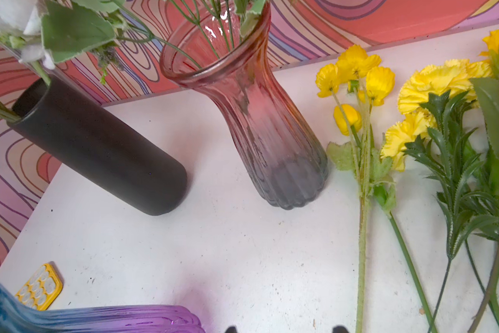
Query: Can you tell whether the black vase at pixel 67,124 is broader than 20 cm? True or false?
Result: false
